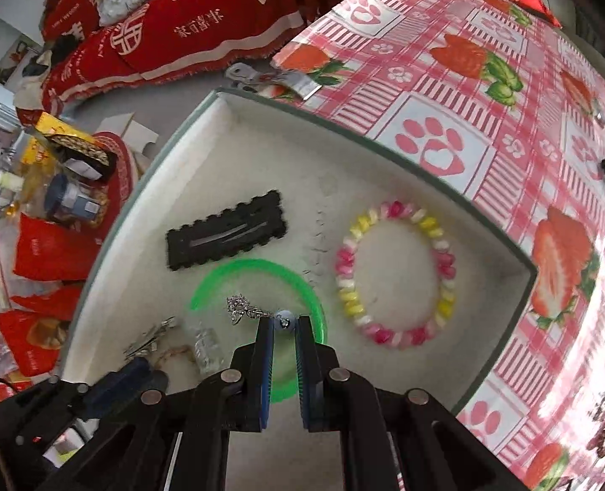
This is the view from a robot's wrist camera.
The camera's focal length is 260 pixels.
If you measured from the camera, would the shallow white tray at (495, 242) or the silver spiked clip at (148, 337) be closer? the shallow white tray
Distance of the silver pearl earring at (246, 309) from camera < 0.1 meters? no
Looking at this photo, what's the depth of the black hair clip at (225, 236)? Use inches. 5.7 inches
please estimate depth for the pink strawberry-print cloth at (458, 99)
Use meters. 0.142 meters
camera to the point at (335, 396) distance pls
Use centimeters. 7.2 centimeters
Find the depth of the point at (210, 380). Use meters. 0.072 meters
